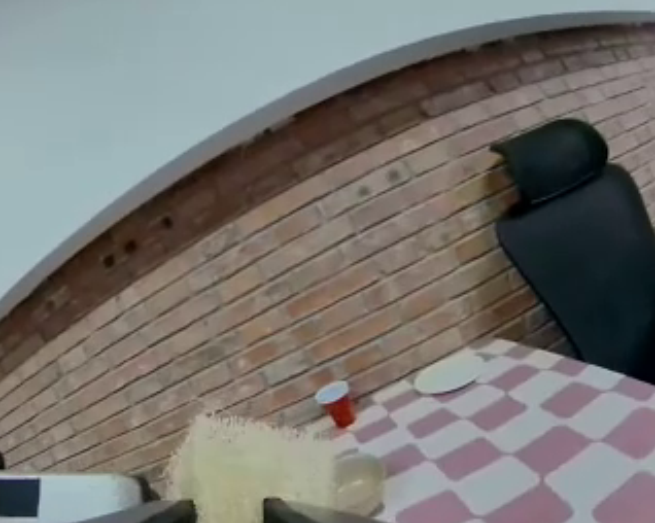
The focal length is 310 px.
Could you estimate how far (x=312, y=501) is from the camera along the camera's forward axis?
4.25 inches

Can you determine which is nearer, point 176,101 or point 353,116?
point 176,101

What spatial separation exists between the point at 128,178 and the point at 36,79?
1.489 feet

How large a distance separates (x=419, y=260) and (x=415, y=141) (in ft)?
1.012

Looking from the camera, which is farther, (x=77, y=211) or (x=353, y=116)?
(x=353, y=116)

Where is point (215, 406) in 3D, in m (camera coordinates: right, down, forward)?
(-0.280, 0.374, 0.714)

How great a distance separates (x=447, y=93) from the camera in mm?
886

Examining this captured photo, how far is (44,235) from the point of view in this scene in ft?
1.874

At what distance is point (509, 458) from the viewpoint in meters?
0.376

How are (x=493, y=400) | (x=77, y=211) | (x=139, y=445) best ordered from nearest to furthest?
(x=493, y=400) → (x=77, y=211) → (x=139, y=445)

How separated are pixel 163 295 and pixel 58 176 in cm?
40.8

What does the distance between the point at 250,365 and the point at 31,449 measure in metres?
0.875

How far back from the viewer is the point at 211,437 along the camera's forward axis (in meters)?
0.109

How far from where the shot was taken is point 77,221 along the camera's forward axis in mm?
588

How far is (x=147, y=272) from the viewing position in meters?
0.733

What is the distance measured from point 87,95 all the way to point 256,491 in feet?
2.968

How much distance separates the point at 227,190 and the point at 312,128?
267mm

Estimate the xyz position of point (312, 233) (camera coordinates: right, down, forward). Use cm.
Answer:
(-3.6, -6.8, 79.5)

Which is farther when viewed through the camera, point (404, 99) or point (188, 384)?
point (404, 99)

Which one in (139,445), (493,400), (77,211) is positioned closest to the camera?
(493,400)

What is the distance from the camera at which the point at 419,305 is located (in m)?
0.808

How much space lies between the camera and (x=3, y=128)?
0.564m

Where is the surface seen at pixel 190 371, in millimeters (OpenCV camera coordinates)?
(-347, 279, 717)
